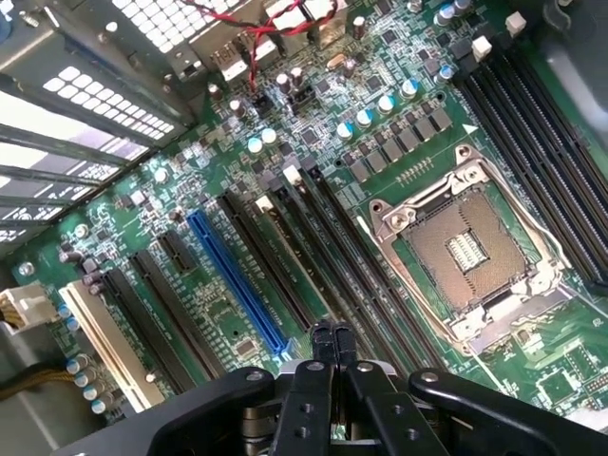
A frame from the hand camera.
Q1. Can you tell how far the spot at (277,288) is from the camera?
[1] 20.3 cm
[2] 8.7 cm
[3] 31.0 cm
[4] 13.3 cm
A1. 1

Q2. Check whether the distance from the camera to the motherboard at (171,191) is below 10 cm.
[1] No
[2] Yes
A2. 1

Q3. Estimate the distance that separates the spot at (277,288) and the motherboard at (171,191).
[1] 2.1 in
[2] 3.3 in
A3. 2

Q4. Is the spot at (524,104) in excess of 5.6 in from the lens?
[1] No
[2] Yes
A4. 2

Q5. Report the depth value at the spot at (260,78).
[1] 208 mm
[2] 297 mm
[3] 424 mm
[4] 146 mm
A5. 1

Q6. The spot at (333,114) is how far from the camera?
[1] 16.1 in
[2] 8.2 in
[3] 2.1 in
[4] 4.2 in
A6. 2

